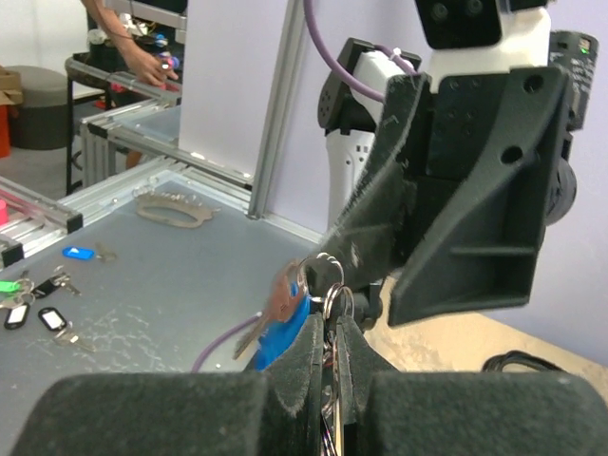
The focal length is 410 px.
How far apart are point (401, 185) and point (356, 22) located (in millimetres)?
591

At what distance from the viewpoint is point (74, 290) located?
0.62m

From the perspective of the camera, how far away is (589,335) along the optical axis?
2.420 feet

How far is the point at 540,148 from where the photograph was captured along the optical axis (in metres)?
0.16

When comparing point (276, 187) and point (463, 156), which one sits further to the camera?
point (276, 187)

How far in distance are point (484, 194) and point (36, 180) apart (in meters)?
2.55

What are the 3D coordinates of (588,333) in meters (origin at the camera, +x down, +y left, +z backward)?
(0.202, -0.542, -0.736)

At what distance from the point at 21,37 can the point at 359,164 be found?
292.4cm

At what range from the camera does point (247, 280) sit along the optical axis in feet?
2.35

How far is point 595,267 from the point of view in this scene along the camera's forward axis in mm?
683

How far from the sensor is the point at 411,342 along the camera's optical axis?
67.8 centimetres

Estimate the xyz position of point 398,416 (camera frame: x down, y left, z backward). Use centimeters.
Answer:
(1.4, -0.7, -3.0)

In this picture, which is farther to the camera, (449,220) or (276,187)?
(276,187)

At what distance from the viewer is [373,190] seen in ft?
0.60

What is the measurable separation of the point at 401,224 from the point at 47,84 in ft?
9.20

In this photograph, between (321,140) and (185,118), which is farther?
(185,118)

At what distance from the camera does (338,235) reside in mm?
171
